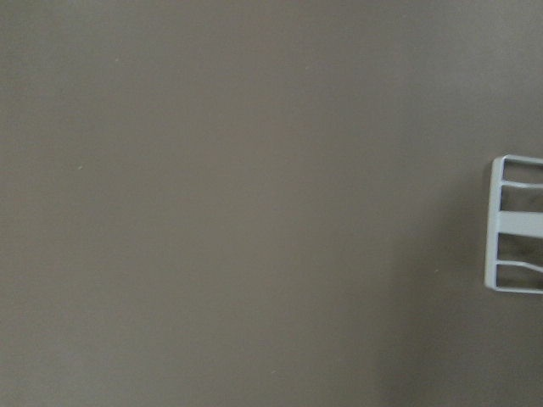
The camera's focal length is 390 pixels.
[request] At what distance from the camera does point (100,170) appear in cm? Answer in JSON.
[reply] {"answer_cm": 40}
